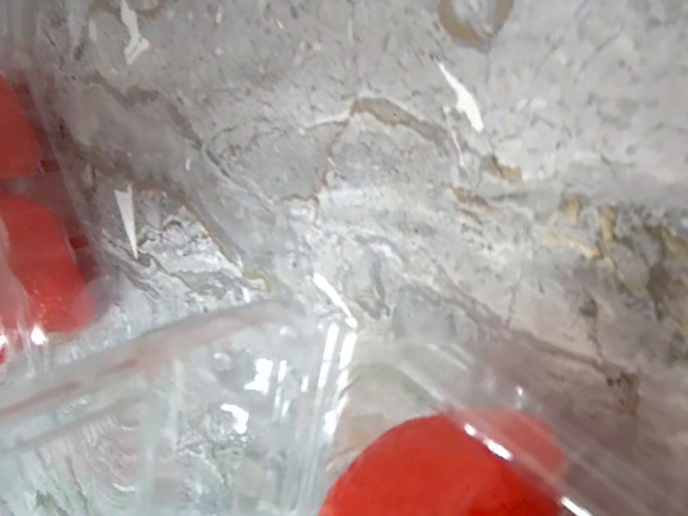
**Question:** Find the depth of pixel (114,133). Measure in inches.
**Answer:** Around 7.9 in

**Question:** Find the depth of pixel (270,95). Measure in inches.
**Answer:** Around 5.8 in

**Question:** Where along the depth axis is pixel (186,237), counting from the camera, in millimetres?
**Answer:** Around 186 mm

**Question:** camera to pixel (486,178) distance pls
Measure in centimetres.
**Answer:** Around 10.8 cm

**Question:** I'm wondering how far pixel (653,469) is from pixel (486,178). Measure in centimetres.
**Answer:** Around 5.5 cm

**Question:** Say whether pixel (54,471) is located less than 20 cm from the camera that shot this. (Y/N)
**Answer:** N

